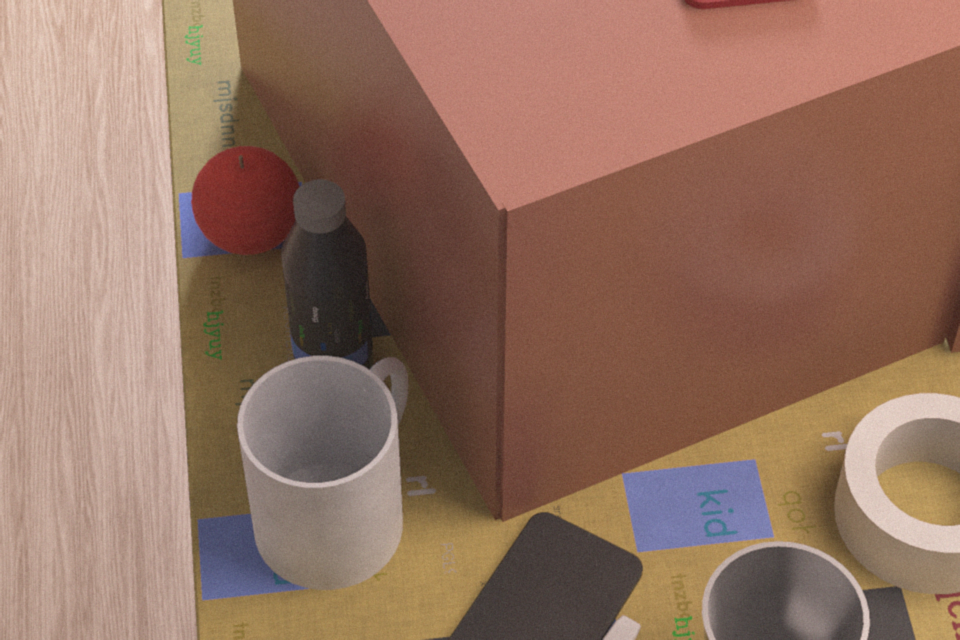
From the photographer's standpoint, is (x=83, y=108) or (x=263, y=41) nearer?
(x=263, y=41)

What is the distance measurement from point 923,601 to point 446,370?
313 millimetres

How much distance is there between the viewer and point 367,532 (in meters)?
1.253

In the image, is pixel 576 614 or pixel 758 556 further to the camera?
pixel 576 614

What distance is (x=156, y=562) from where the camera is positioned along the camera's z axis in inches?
82.17

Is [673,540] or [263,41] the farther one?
[263,41]

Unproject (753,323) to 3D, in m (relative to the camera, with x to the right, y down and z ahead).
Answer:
(0.160, 0.002, 1.272)

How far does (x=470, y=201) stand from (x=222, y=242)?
32.8cm

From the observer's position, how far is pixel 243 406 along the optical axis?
1231 mm

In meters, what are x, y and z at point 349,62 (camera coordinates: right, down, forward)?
(-0.075, -0.148, 1.254)

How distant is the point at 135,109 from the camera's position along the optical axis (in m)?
2.440

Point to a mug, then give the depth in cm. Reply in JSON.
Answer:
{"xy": [321, 444], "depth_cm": 132.0}

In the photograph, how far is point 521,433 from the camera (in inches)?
49.14

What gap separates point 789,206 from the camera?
119.4cm

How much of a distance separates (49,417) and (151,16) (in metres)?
0.567

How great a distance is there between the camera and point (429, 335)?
1.306 m

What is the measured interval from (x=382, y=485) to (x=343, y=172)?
231mm

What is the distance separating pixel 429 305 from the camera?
1.280 meters
